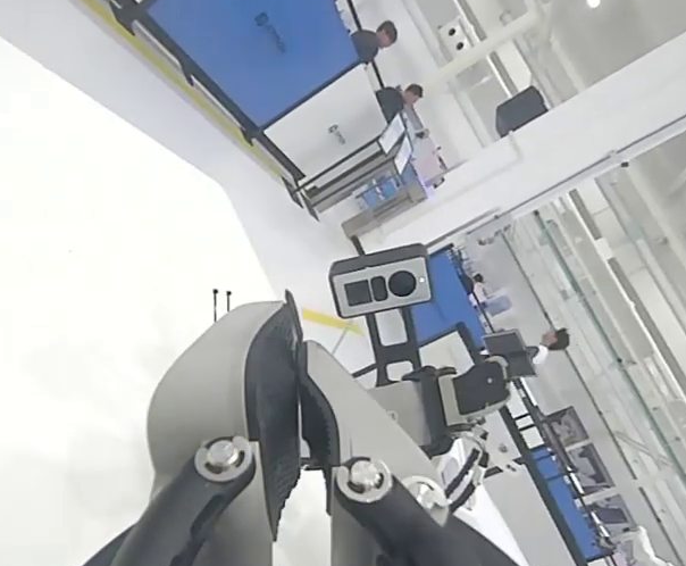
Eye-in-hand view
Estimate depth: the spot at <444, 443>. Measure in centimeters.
approximately 27.7 centimeters
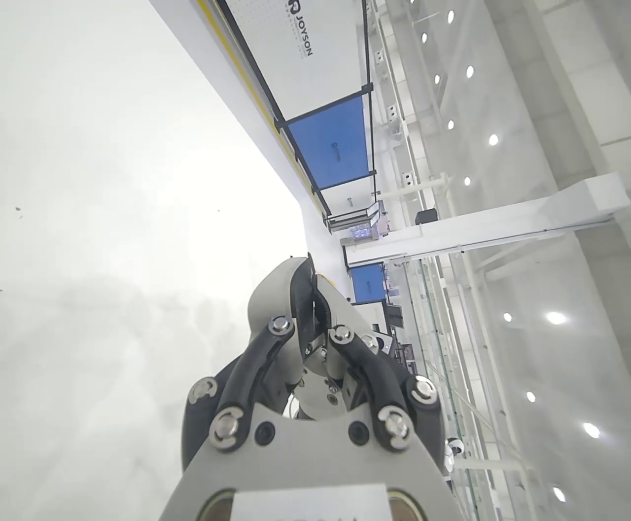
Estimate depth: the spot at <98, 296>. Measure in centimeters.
approximately 16.6 centimeters
